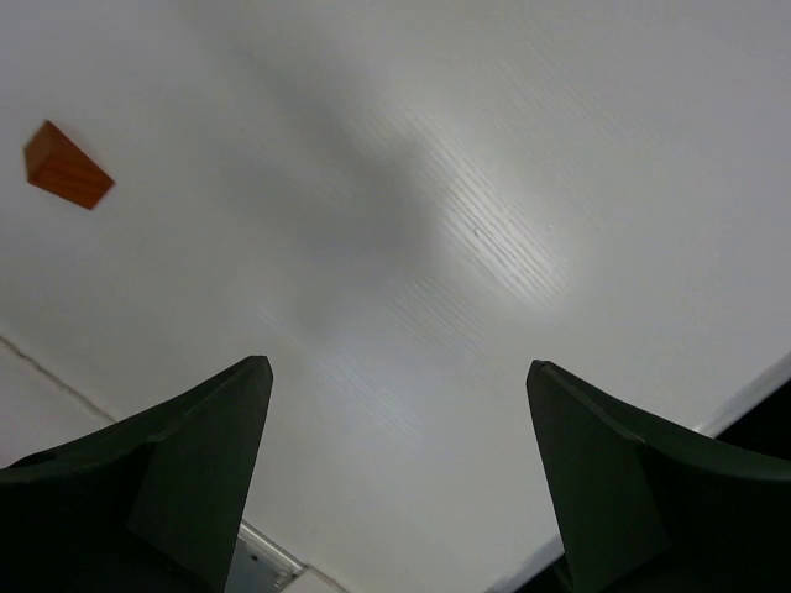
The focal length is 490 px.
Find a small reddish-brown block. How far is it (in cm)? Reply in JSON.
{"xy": [62, 169], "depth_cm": 31.7}
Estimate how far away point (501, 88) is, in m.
0.32
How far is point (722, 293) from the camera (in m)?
0.36
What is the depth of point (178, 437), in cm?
8.9
